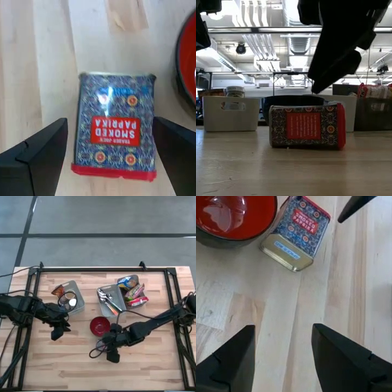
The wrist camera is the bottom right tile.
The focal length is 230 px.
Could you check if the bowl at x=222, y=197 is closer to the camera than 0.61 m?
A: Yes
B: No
A
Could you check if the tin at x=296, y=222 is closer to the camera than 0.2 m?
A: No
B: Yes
A
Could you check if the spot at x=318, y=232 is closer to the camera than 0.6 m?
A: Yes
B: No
A
